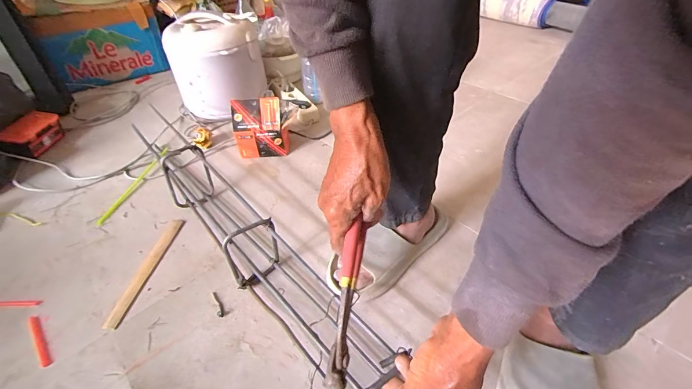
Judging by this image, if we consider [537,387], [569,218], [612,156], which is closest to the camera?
[612,156]

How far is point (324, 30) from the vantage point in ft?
0.92

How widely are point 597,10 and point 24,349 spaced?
0.80 metres

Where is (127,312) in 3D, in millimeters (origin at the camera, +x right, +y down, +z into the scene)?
(-363, 196, 553)

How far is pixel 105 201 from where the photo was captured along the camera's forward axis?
75.8cm

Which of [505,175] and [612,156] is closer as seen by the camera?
[612,156]

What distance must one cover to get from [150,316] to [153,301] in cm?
2.7

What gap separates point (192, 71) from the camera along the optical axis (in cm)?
90.8

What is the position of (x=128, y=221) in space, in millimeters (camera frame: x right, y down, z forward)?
(-466, 58, 717)

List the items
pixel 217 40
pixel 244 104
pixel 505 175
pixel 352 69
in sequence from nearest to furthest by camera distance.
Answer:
1. pixel 505 175
2. pixel 352 69
3. pixel 244 104
4. pixel 217 40

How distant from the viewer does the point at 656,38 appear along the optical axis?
14.2 cm

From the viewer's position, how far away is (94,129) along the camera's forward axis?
1.00 m

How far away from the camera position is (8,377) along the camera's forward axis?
1.591ft

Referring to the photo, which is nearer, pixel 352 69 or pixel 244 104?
pixel 352 69

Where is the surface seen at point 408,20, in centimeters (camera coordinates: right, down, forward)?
(5.6, -15.5, 29.7)

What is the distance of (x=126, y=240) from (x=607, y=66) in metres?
0.78

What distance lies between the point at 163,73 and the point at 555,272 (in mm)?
1482

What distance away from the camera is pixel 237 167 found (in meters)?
0.85

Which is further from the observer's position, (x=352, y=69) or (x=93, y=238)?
(x=93, y=238)

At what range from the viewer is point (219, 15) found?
0.93 meters

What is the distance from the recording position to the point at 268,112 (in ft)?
2.71

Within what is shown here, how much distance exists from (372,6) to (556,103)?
0.18m

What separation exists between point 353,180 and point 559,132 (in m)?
0.18
